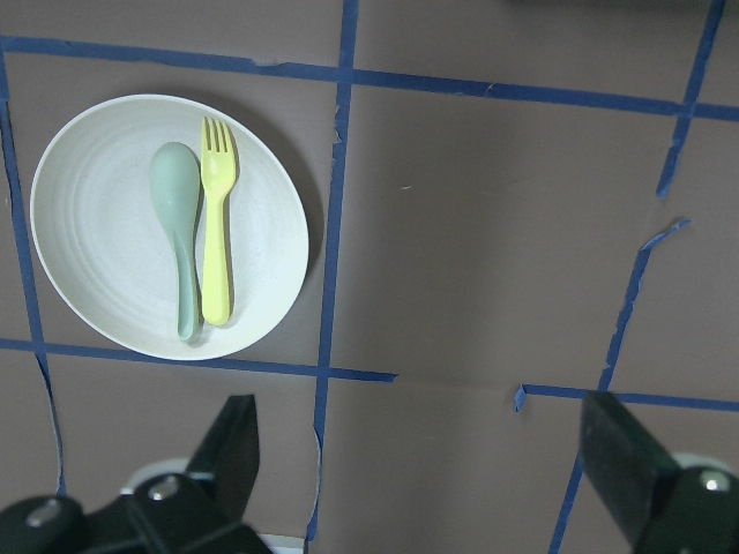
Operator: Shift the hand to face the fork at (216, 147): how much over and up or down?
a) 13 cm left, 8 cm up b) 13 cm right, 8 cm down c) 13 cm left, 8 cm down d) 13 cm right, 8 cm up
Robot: a)
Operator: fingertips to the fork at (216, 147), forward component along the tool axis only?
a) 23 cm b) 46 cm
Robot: a)
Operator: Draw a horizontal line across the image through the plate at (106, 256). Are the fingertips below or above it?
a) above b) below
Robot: b)
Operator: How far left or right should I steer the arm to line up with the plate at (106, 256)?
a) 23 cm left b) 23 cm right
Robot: a)
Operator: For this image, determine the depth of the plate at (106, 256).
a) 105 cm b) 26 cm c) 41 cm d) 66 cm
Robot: c)
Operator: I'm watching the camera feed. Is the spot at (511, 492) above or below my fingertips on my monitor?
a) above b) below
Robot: b)
